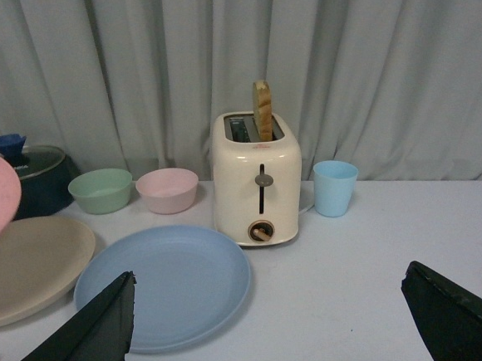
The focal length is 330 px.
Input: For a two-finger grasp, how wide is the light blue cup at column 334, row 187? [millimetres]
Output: 65 millimetres
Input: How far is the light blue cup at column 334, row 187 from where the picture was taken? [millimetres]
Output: 559 millimetres
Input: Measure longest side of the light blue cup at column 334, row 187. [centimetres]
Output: 10.3 centimetres
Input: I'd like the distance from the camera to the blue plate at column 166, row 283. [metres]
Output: 0.454 metres
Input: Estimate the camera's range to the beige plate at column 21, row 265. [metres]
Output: 0.491 metres
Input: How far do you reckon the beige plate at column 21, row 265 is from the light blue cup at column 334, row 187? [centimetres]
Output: 50.8 centimetres
